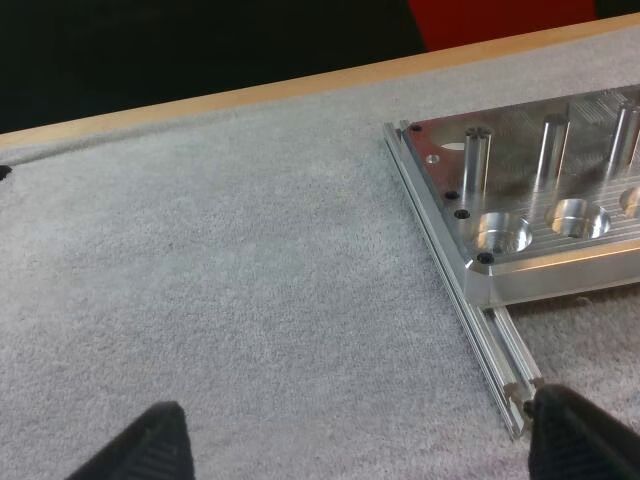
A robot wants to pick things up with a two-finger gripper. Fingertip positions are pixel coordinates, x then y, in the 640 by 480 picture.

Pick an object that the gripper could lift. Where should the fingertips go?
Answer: [[522, 154], [579, 160]]

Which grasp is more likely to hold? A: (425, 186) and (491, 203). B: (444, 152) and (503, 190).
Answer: B

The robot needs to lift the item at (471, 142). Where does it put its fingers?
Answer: [[446, 171], [504, 172]]

